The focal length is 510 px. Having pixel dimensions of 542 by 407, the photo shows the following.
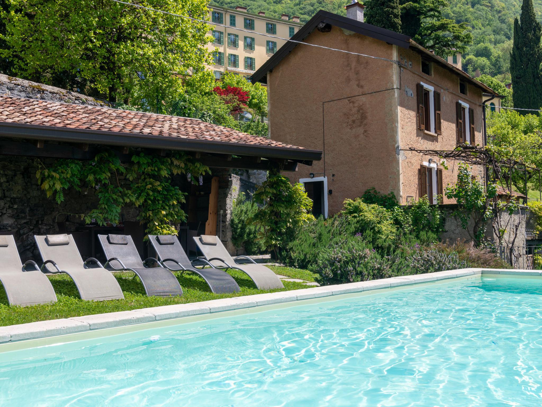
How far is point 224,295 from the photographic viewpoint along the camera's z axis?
25.5 feet

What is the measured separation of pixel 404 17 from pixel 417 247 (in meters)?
23.3

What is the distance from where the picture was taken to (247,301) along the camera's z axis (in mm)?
7117

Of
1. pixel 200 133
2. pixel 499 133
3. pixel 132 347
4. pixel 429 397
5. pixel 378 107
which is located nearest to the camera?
pixel 429 397

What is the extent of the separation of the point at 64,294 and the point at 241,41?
185 feet

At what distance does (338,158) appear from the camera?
17859 mm

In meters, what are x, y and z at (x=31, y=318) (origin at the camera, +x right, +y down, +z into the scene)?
(-2.77, 1.32, 5.89)

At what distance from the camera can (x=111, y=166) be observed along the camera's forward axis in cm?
1029

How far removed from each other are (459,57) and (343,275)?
76924 mm

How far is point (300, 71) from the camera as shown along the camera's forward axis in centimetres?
1911

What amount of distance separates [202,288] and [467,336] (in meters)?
4.14

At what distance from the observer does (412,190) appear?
17125 mm

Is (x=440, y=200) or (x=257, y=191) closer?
(x=257, y=191)

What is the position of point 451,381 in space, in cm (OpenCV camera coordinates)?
(166, 164, 468)

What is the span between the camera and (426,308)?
7980 mm

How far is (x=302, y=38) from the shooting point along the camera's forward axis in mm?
18953

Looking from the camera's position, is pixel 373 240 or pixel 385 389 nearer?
pixel 385 389

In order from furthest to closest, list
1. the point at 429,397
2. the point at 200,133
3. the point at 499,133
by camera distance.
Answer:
the point at 499,133
the point at 200,133
the point at 429,397

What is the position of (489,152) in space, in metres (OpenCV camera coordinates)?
(6.54, -1.53, 15.25)

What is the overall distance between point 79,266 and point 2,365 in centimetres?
326

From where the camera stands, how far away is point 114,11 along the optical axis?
777 inches

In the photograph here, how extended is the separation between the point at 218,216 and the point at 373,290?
6.52m

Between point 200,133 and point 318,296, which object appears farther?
point 200,133
